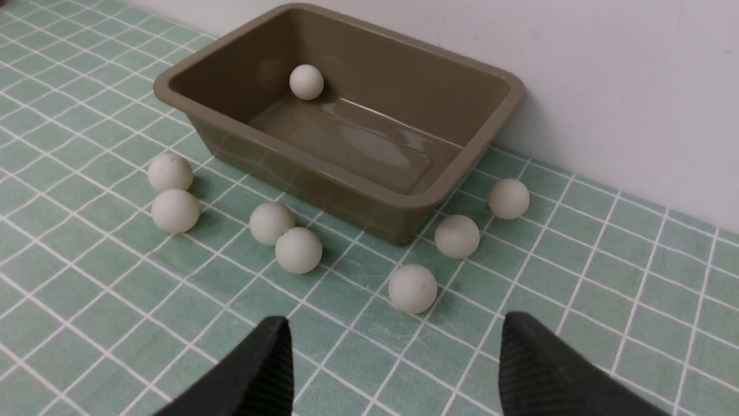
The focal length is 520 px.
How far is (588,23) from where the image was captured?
0.48 meters

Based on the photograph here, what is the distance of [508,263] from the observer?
48.7 cm

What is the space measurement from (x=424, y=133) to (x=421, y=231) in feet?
0.50

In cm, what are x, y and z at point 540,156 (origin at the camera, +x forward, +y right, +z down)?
(58.6, 17.9, -6.8)

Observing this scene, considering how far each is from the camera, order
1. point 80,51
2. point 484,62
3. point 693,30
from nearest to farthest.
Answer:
point 693,30 < point 484,62 < point 80,51

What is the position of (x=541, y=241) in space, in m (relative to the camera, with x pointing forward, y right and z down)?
(0.510, 0.157, 0.023)

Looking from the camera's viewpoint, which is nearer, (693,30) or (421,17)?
(693,30)

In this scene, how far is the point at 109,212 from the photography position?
0.50m

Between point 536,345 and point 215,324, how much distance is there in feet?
1.20

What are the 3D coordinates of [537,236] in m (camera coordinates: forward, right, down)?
(0.514, 0.154, 0.018)

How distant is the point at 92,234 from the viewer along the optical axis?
47.5 cm

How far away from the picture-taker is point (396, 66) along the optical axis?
0.58 metres

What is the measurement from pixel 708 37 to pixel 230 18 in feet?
1.81

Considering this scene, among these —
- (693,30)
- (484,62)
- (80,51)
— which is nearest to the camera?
(693,30)

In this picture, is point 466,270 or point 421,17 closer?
point 466,270

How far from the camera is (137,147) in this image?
0.57m

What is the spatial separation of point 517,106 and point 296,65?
28.6cm

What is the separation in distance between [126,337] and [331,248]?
0.18 m

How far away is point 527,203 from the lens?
51.3cm

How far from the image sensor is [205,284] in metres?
0.45

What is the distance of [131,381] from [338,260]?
7.37 inches

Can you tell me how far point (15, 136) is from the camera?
0.56 meters

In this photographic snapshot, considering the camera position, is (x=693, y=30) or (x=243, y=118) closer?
(x=693, y=30)
